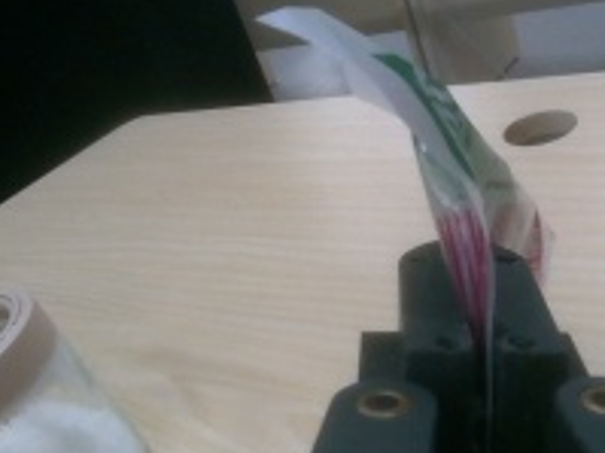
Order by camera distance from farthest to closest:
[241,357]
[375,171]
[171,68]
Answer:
[171,68] > [375,171] > [241,357]

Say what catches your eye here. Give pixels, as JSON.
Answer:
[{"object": "film", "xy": [421, 98]}]

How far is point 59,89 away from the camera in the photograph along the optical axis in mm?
1294

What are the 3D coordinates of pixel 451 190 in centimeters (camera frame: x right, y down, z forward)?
(2.3, -0.6, 9.9)

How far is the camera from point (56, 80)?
1290mm

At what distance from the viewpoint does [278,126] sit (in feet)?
2.007

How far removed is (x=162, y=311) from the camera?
1.355 feet

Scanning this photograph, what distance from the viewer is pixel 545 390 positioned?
74 millimetres

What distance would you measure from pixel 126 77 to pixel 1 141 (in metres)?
0.282

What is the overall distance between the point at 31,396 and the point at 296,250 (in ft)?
0.639

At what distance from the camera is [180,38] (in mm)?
1453

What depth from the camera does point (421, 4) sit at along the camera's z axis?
68.79 inches

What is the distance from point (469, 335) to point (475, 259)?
1.3 cm

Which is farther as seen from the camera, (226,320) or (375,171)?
(375,171)

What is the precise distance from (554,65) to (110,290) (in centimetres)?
185.0

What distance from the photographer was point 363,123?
547 mm

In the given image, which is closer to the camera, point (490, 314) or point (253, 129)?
point (490, 314)

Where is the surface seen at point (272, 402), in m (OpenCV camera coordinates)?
(-0.013, 0.081, 0.306)
